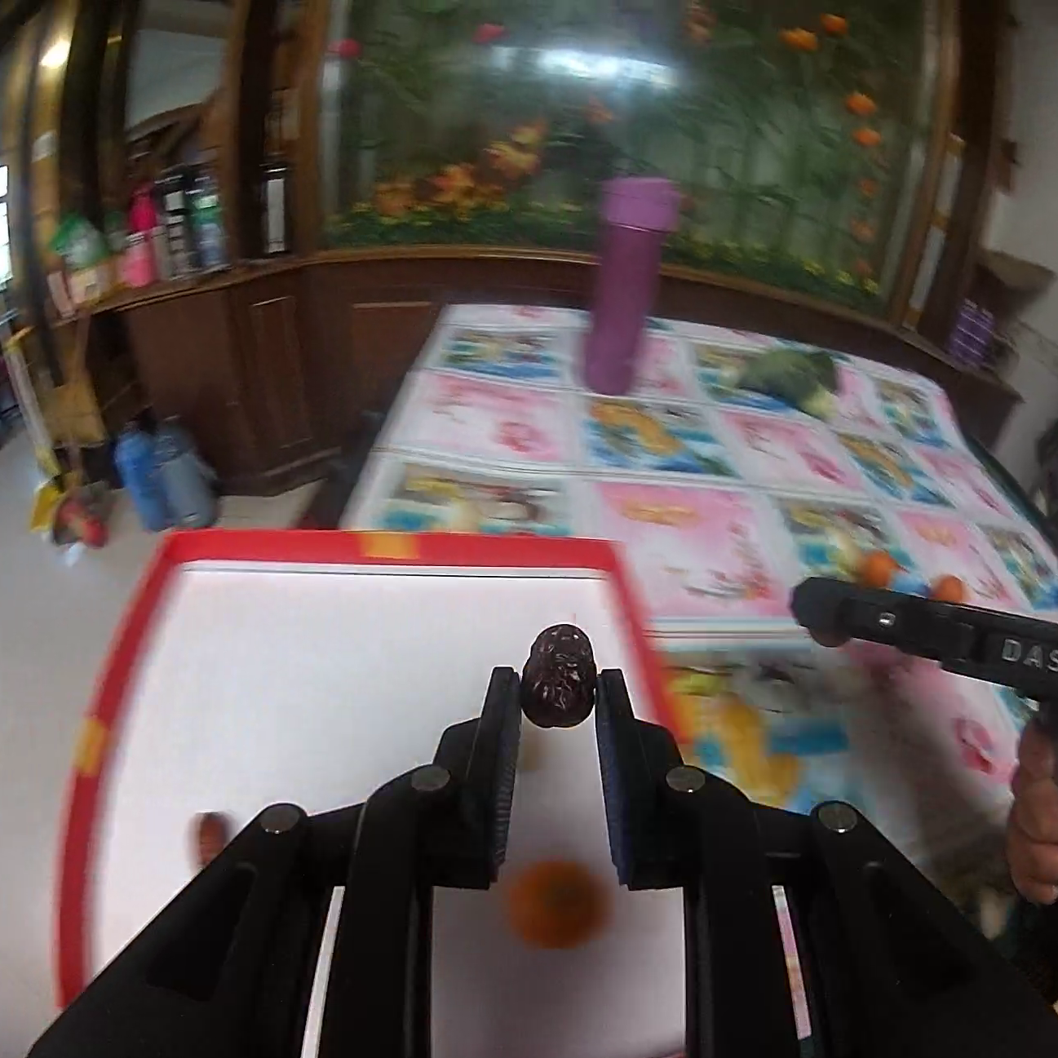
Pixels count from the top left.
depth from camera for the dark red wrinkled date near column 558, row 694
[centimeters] 12.0
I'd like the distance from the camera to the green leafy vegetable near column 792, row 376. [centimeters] 51.8
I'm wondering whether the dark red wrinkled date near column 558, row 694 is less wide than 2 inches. yes
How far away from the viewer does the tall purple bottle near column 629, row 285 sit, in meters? 0.414
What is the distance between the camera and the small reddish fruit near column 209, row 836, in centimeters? 13.5
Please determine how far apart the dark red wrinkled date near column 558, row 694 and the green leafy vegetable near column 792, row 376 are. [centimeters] 54.0
